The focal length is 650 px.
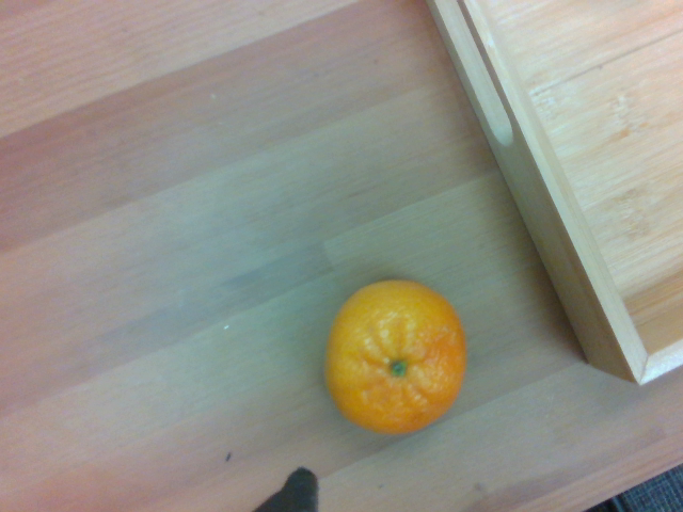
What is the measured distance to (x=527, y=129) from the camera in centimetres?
24.5

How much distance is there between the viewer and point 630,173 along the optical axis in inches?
11.18

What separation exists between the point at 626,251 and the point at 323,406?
0.147 metres

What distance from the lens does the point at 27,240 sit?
0.263 metres

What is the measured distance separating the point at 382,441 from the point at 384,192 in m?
0.104

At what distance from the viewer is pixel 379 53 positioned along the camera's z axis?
10.98 inches

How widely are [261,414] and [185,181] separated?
10.1 cm

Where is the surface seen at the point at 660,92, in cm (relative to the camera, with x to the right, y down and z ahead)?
(13.9, -6.9, 28.6)

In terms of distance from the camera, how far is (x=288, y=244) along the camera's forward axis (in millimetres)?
272

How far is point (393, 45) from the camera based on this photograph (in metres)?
0.280

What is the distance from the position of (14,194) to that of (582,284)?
0.226m

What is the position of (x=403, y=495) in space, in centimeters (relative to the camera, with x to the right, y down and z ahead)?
(2.5, 10.2, 26.9)

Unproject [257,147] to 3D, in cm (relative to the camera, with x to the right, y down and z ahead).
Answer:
(-3.6, -4.3, 27.2)

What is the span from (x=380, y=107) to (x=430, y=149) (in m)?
0.028

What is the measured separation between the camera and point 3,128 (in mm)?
264

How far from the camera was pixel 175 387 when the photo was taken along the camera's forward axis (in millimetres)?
264

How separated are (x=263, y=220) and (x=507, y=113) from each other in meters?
0.107

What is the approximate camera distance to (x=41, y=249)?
0.862ft
